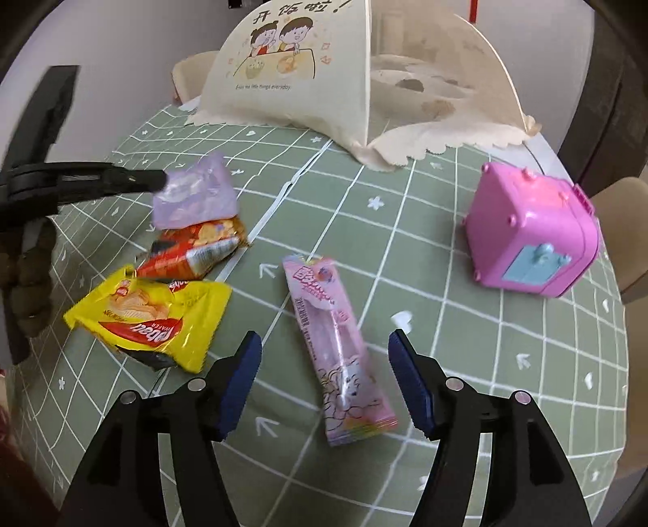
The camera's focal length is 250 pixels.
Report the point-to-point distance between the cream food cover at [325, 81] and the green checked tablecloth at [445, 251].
That's roughly 0.234 metres.

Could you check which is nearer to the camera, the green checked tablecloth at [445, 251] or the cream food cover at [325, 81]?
The closer one is the green checked tablecloth.

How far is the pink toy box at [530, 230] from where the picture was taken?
Looks like 0.103 metres.

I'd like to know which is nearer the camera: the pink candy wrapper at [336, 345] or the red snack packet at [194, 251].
The pink candy wrapper is nearer.

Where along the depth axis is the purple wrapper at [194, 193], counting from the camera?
0.177 metres, roughly.

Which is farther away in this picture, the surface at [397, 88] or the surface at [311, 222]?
My answer is the surface at [397, 88].

